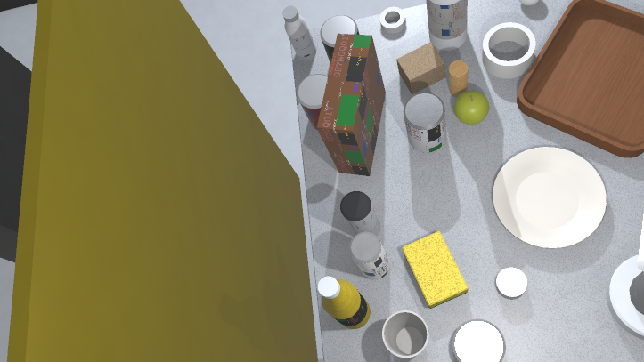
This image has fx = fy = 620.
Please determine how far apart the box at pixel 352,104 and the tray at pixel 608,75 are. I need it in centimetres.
51.3 cm.
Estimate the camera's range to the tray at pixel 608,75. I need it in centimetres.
116.0 cm.
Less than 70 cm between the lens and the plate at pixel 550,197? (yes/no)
No.
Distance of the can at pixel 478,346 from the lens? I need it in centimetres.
100.7 cm.
